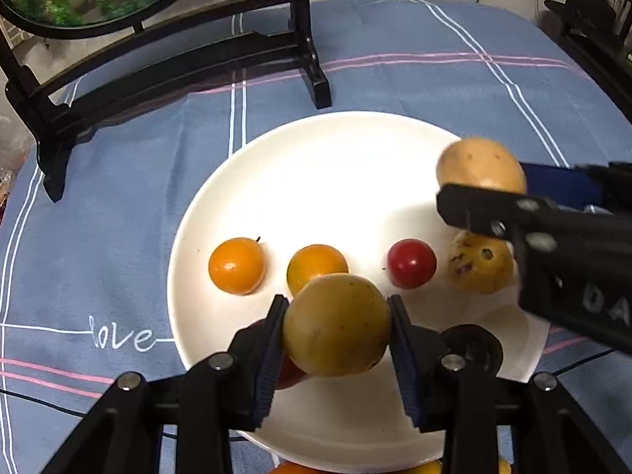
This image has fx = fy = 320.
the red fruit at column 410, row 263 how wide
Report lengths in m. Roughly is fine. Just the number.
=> 0.03
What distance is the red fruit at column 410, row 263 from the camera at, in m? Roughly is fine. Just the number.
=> 0.19
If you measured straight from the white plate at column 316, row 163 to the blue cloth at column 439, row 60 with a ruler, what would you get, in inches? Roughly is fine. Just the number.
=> 9
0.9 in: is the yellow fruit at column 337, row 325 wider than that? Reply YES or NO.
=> YES
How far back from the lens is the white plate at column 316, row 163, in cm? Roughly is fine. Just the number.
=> 25
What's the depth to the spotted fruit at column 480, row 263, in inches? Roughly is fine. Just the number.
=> 7
